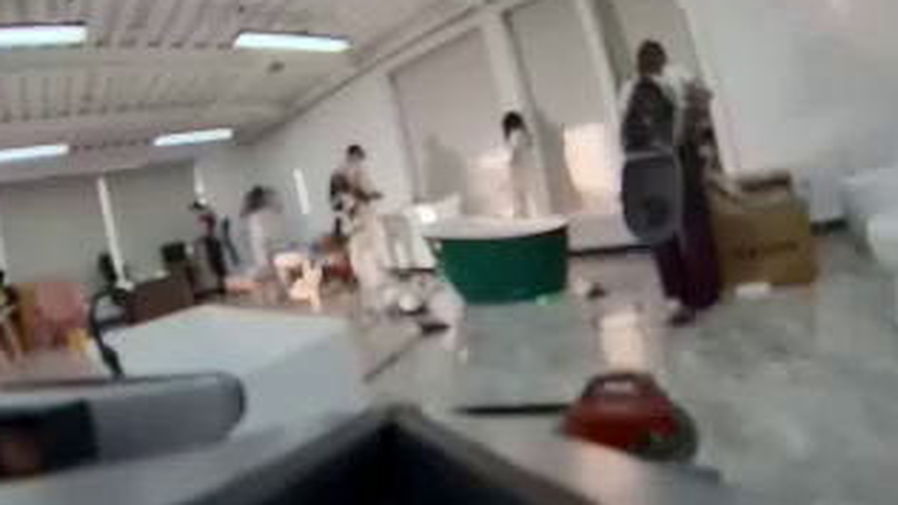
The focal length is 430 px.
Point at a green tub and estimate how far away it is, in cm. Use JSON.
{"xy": [500, 261], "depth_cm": 291.5}
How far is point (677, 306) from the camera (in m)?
2.055
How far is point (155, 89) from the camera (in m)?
4.754
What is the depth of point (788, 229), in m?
1.789
